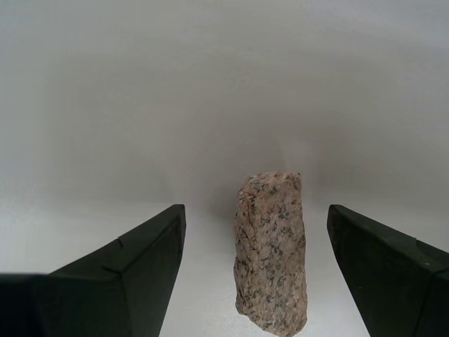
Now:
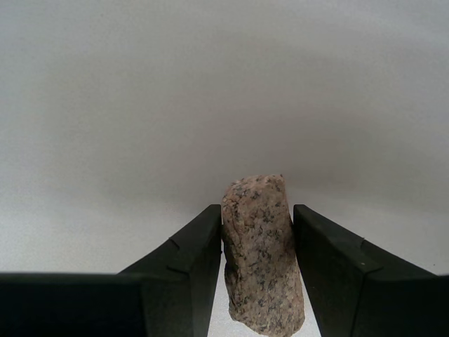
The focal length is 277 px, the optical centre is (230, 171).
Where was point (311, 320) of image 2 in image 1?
[315, 322]
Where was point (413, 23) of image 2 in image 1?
[427, 30]
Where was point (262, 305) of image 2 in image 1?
[270, 301]
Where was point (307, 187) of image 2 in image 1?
[315, 189]
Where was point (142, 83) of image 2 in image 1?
[157, 81]
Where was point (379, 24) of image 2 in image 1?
[393, 31]
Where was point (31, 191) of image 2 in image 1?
[45, 183]
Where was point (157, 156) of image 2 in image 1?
[168, 154]
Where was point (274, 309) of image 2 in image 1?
[280, 306]
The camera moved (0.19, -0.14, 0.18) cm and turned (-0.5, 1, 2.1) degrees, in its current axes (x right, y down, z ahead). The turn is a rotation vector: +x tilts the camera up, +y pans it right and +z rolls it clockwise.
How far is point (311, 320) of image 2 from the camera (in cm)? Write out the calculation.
In image 1: (315, 322)
Lens distortion: small
Corrected for the turn = (315, 322) rotated by (0.5, -1, -2.1) degrees = (315, 315)
Shift in y = 315 - 320 = -5 px, too small to triangulate
Estimated depth: about 13.2 cm
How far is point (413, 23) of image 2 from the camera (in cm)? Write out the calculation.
In image 1: (427, 30)
Lens distortion: small
Corrected for the turn = (427, 30) rotated by (0.5, -1, -2.1) degrees = (415, 22)
Shift in x = 415 - 413 = 2 px, too small to triangulate
Estimated depth: about 12.4 cm
